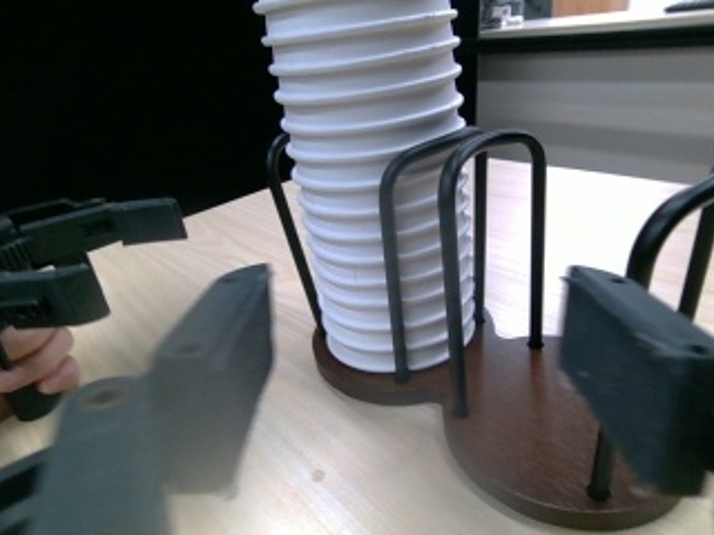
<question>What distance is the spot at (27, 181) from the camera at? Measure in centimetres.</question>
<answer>104.8 centimetres</answer>
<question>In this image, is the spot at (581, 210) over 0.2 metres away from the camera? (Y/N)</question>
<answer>Y</answer>
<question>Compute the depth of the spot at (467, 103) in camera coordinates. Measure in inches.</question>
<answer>52.2 inches</answer>
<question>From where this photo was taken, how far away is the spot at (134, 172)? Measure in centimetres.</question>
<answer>117.0 centimetres</answer>
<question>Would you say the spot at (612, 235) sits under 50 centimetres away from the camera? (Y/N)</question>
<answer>Y</answer>
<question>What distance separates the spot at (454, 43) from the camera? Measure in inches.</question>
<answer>8.0 inches</answer>
